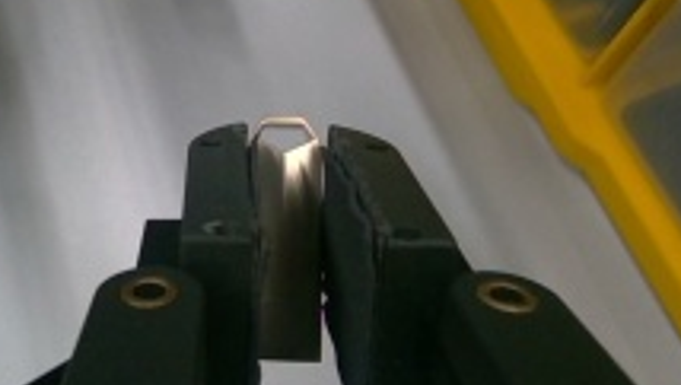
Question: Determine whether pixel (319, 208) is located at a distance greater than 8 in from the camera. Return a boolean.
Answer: False

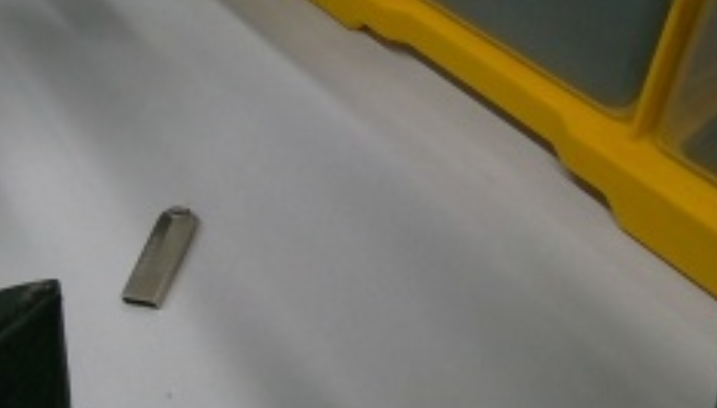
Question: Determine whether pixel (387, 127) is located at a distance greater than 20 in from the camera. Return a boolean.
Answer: False

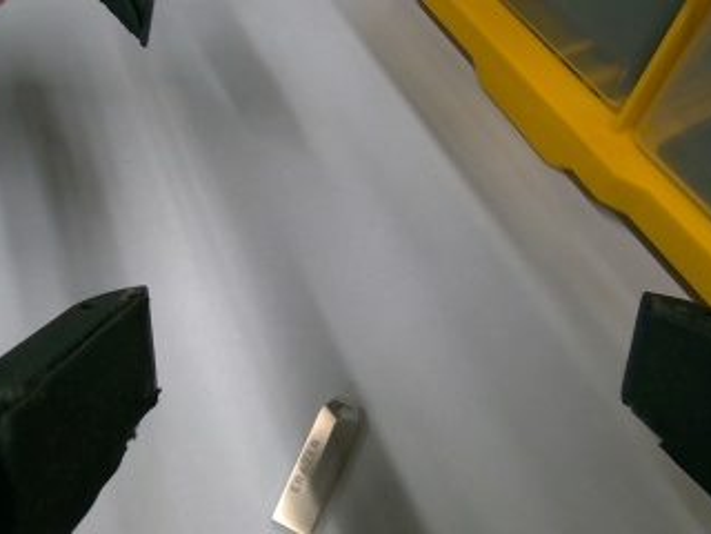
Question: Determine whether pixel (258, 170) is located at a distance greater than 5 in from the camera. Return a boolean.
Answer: True

